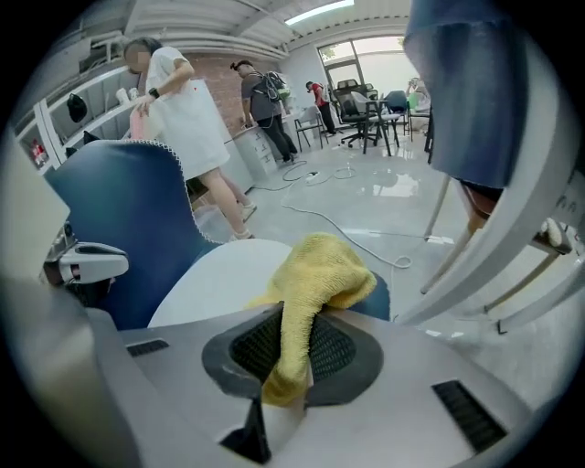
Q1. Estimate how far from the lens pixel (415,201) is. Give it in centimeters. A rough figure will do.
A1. 77 cm

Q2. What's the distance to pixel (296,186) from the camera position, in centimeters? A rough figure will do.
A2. 144 cm

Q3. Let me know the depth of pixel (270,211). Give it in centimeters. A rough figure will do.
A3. 125 cm

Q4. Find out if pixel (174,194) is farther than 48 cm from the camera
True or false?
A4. False

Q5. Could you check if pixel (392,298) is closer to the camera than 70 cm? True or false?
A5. True

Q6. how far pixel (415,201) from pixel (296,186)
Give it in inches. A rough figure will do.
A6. 43 in

